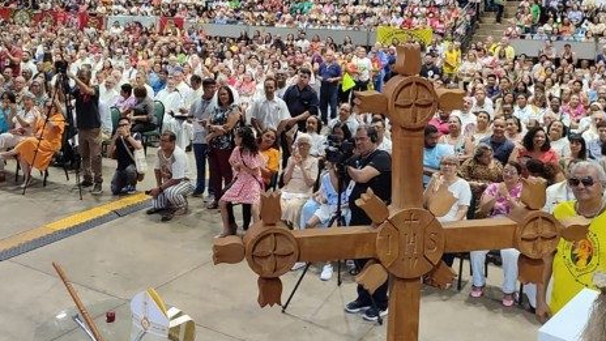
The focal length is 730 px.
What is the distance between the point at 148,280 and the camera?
6803 mm

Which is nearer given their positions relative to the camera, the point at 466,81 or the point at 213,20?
the point at 466,81

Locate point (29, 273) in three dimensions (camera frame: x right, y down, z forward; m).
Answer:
(-2.61, 0.99, 6.86)

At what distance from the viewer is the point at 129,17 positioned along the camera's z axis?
26.2 meters

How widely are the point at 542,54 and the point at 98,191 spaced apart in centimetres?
1304

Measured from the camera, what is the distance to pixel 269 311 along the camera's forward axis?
6.25 m

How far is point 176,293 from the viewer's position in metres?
6.55

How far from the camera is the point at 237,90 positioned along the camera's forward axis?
1318 cm

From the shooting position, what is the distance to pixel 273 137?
8212 millimetres

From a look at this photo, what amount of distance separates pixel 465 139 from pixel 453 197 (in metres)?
7.36

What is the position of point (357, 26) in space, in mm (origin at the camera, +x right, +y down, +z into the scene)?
(1683, -4493, 23042)

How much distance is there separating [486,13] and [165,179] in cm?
1823

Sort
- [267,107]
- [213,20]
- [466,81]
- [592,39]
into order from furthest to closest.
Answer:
[213,20] → [592,39] → [466,81] → [267,107]

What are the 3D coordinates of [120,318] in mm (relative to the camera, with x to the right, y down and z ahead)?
(-1155, 937, 4595)

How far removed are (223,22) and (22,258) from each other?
735 inches

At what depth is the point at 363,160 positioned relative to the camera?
579cm

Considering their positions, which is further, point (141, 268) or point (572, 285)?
point (141, 268)

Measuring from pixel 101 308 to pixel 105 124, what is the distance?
8002mm

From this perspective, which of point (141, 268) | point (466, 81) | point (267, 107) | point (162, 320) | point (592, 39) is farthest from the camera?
point (592, 39)

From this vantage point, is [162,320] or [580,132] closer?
[162,320]

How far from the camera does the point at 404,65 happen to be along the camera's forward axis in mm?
1947

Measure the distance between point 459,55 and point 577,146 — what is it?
11610 mm

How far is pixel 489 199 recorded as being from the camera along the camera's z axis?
21.8 ft
